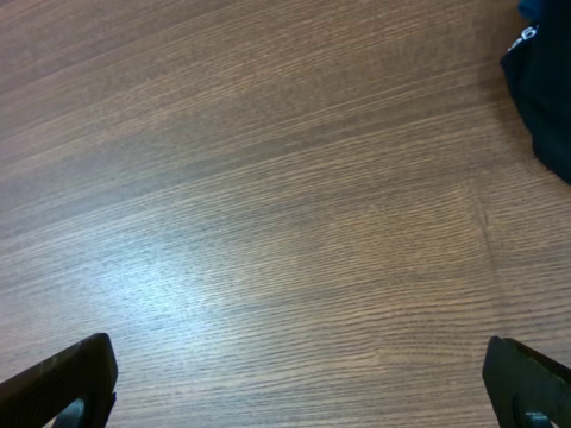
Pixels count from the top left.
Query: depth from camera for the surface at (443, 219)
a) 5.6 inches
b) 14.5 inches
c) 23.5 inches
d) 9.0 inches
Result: d
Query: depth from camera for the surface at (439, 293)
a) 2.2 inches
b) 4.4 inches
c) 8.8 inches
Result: c
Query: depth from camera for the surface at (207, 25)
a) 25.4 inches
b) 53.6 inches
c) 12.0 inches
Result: c
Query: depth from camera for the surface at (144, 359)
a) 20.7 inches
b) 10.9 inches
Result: b
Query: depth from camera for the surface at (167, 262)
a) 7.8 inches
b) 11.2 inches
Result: b
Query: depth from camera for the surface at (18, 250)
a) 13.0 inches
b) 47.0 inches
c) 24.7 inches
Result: a
